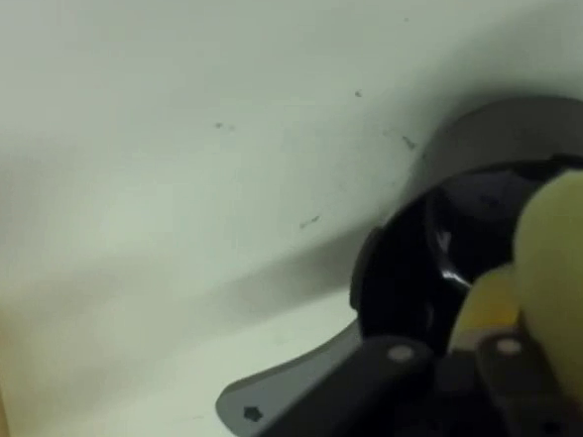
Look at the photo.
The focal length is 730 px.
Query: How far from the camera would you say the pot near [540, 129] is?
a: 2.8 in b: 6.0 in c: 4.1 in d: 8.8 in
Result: d: 8.8 in
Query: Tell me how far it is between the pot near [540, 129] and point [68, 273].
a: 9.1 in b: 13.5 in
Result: a: 9.1 in
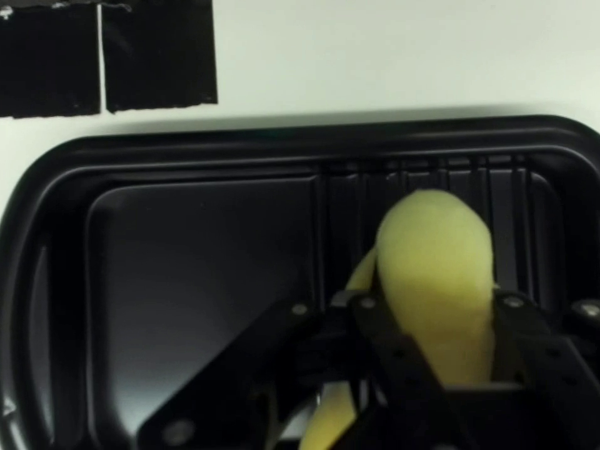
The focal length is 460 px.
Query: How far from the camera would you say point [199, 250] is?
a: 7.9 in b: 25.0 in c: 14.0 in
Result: a: 7.9 in
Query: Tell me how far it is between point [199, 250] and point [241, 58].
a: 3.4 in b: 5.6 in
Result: a: 3.4 in
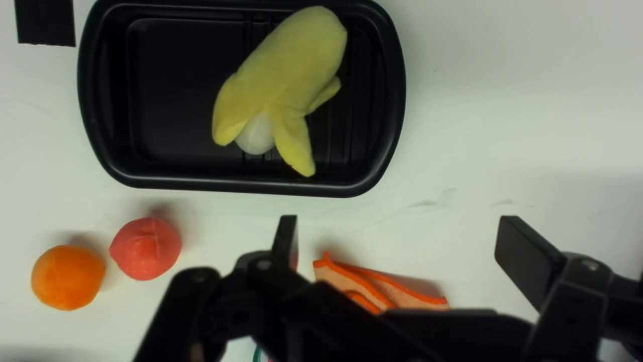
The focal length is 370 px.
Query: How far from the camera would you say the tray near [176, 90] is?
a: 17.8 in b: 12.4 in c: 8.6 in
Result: b: 12.4 in
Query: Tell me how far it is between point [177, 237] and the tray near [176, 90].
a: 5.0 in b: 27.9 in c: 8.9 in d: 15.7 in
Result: a: 5.0 in
